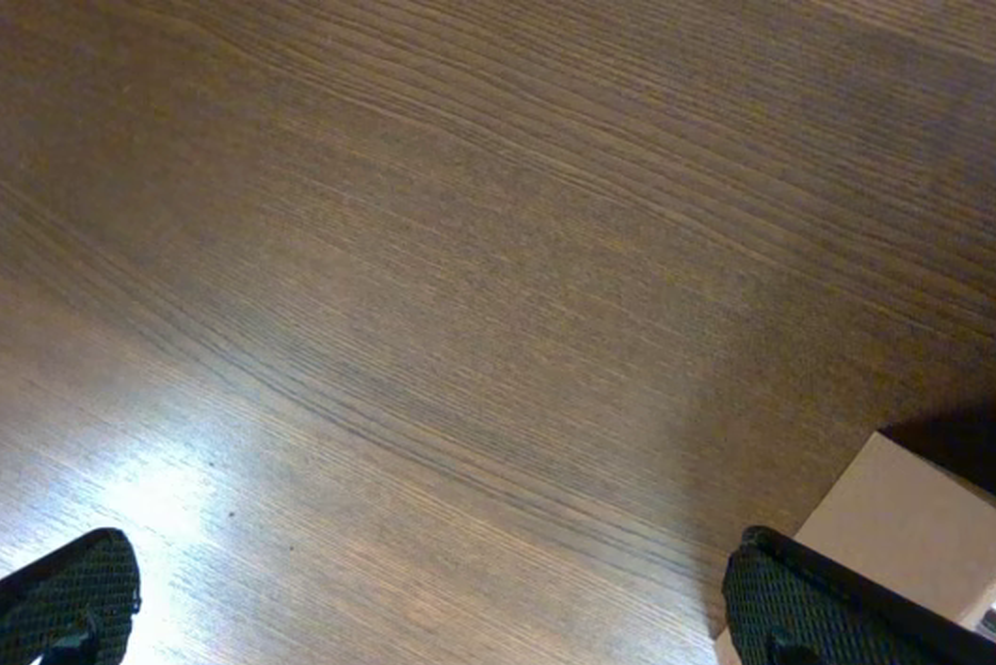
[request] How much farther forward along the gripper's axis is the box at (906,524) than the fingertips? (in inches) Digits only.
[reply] 4.1
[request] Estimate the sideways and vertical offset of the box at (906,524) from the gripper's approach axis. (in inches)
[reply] right: 6.9, then down: 3.6
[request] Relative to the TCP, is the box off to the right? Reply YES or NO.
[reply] YES.
